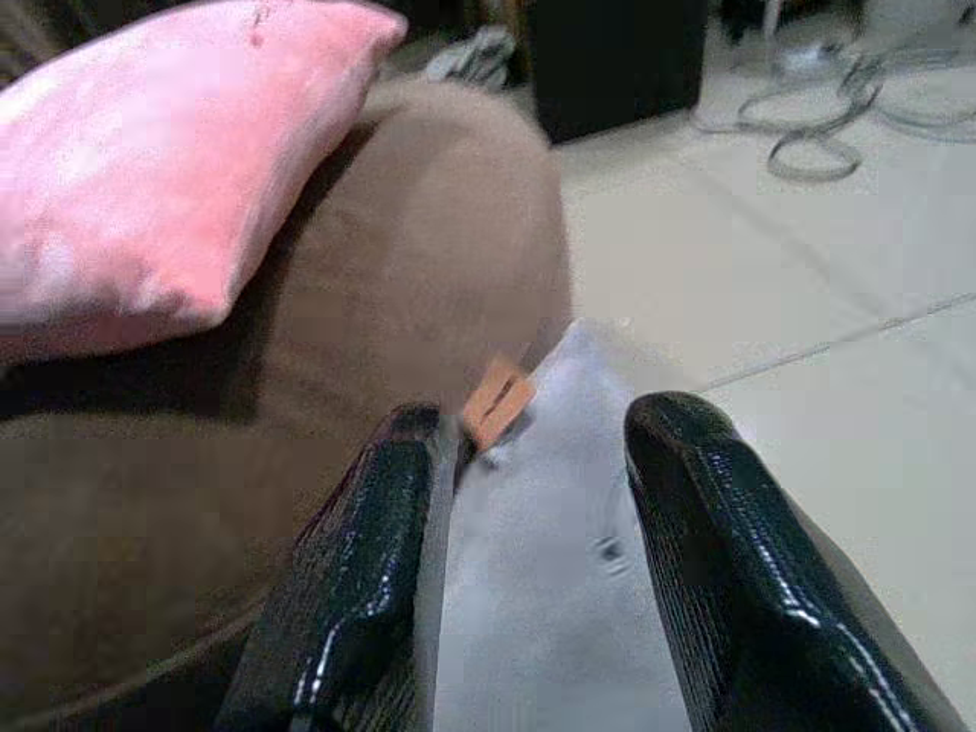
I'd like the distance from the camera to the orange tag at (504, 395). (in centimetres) 35.5 centimetres
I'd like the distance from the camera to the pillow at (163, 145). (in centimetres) 33.5 centimetres
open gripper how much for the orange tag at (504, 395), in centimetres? 4.5 centimetres
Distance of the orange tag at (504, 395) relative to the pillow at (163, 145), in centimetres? 22.9 centimetres
